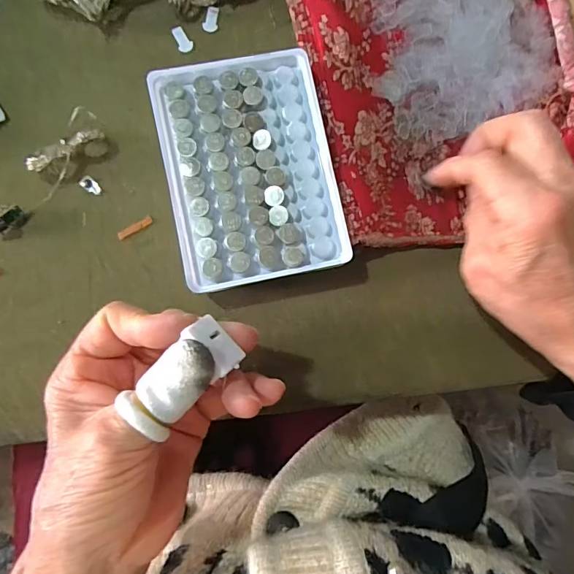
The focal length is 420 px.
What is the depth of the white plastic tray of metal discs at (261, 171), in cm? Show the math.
Opposite edges: (227, 58), (272, 279)
Real span ≈ 13.4 cm
Apparent span = √((272 − 227)² + (279 − 58)²) = 226 px
Distance from the camera = focal length × real span / apparent span = 420 × 13.4 / 226 = 24.9 cm
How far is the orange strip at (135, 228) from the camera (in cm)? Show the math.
Opposite edges: (117, 237), (152, 219)
Real span ≈ 2.4 cm
Apparent span = √((152 − 117)² + (237 − 219)²) = 39 px
Distance from the camera = focal length × real span / apparent span = 420 × 2.4 / 39 = 25.8 cm
